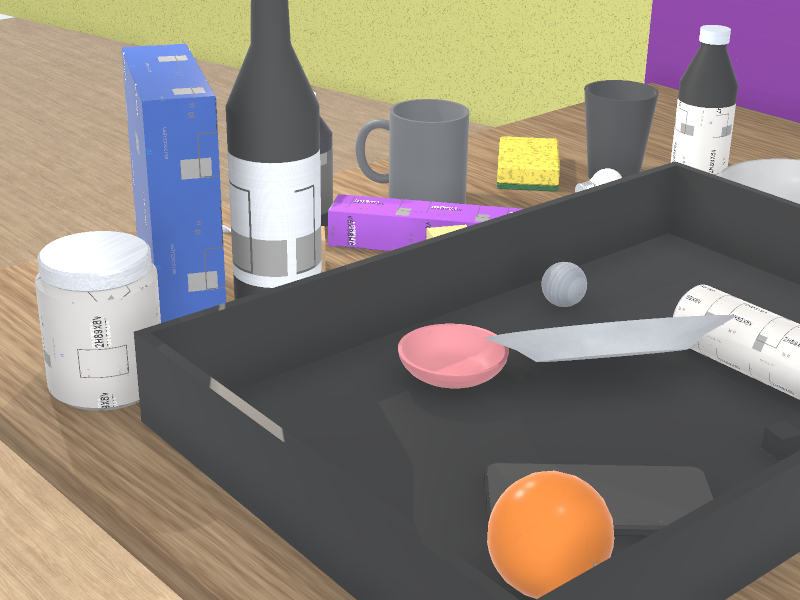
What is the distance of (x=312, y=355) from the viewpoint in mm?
1025

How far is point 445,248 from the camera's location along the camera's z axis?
1082 millimetres

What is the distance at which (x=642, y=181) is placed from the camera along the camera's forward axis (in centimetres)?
122.5

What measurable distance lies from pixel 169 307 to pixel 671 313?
433 millimetres

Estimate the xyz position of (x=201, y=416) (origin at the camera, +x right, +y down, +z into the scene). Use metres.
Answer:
(-0.135, 0.079, 0.866)

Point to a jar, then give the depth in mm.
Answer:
(95, 316), 921 mm

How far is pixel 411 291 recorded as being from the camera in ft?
3.52

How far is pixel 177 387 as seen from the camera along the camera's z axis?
884 millimetres

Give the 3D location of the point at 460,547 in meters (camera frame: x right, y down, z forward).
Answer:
(0.038, 0.157, 0.811)

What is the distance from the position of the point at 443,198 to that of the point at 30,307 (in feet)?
1.41

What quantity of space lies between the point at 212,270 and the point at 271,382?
104 mm

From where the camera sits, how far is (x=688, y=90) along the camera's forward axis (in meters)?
1.31

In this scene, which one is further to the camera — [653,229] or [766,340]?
[653,229]

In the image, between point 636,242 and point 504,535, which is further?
point 636,242

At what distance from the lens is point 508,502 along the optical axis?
2.444 ft

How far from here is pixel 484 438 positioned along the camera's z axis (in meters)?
0.93

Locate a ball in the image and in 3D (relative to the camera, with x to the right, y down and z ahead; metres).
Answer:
(564, 284), at (0.142, -0.013, 1.103)

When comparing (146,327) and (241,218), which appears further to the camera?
(241,218)

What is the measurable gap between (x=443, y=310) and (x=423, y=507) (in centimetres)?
28.9
